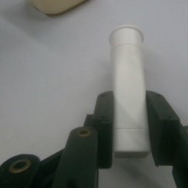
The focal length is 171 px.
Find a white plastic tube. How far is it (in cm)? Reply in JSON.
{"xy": [128, 84], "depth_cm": 8.5}
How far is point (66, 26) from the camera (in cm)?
19.2
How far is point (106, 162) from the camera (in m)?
0.072
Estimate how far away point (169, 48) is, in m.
0.159
